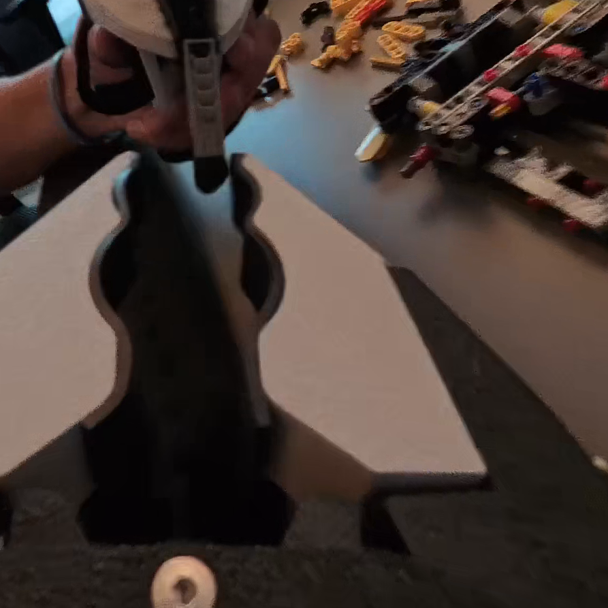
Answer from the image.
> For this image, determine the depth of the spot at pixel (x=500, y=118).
Approximately 23.3 cm.
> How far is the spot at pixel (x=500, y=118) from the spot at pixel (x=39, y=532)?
Approximately 22.8 cm.
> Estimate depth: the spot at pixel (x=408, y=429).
Approximately 7.6 cm.
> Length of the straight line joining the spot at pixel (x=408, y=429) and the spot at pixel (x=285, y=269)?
Approximately 3.3 cm.
